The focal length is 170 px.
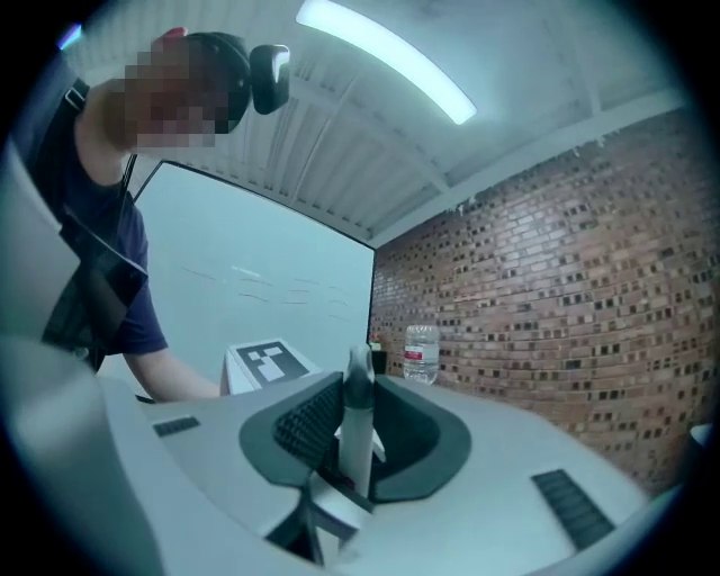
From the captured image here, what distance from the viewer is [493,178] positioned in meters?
1.09

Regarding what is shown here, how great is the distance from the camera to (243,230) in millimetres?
577

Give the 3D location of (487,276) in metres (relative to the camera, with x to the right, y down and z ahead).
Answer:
(0.942, -0.065, 1.060)

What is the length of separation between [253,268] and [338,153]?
158.5 cm

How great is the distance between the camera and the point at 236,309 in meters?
0.53

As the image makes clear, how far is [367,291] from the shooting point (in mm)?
927

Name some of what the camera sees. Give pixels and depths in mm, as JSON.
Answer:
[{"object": "thin white handle", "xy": [356, 423], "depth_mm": 93}]

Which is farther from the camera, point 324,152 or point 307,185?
point 307,185

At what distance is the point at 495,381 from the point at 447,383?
1.218ft

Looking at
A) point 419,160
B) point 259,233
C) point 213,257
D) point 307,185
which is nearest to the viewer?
point 213,257

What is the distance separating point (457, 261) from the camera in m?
1.31

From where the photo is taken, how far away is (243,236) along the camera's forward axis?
57.6 centimetres

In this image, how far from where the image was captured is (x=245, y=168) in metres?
1.62

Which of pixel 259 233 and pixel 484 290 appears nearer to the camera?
pixel 259 233

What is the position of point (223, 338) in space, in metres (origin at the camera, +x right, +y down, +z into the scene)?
(-0.467, 0.184, 0.481)

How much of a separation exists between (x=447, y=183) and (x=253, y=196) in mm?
1781

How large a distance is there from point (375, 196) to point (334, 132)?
36.89 inches

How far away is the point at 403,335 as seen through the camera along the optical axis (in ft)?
5.36
